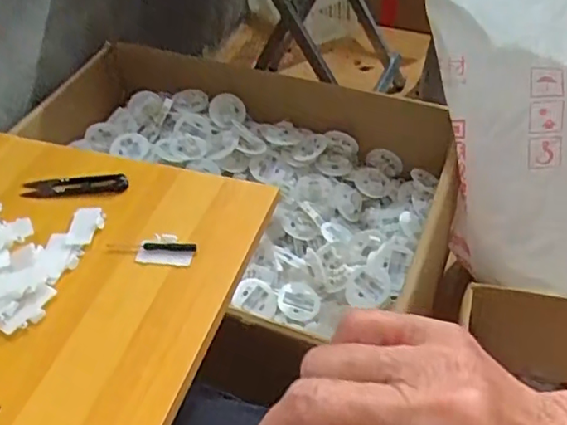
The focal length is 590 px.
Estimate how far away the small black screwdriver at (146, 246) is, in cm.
50.0
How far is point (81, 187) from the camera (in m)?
0.551
